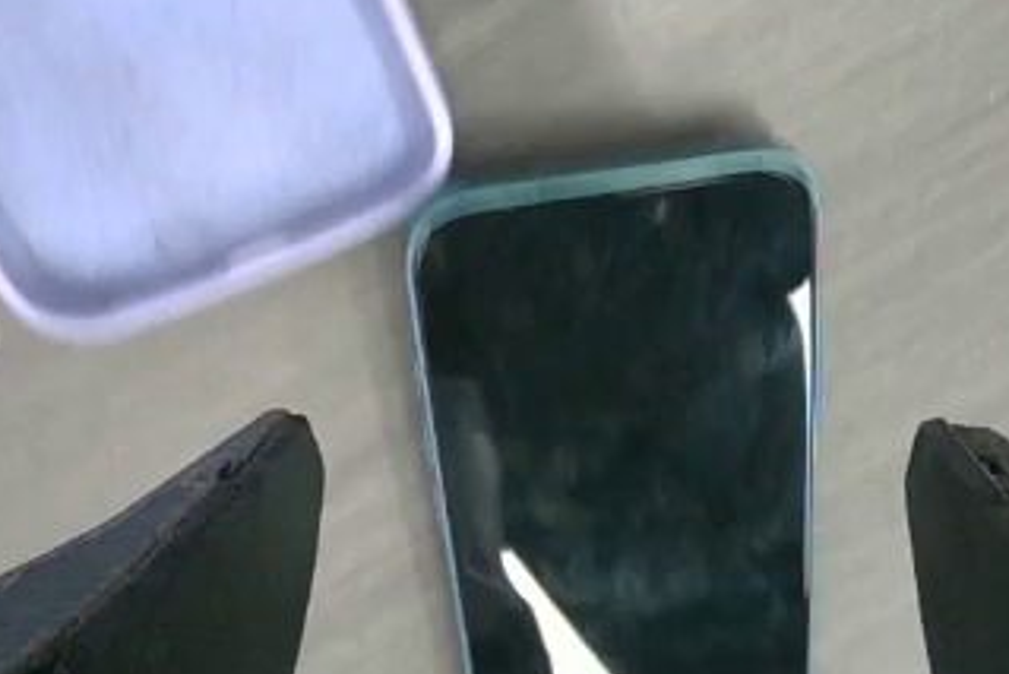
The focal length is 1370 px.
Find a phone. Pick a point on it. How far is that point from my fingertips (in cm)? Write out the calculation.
Where the fingertips would meet: at (631, 441), depth ~ 14.9 cm
Phone: at (608, 283), depth ~ 23.4 cm
Ahead = object depth - fingertip depth = 23.4 - 14.9 = 8.5 cm
Right of the fingertips ~ -0.6 cm
Down from the fingertips ~ -1.7 cm
Distance = sqrt(ahead**2 + right**2 + down**2) = sqrt(8.5**2 + (-0.6)**2 + (-1.7)**2) = 8.7 cm
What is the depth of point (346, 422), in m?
0.247
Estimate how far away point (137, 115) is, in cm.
21.4
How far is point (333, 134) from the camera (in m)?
0.223
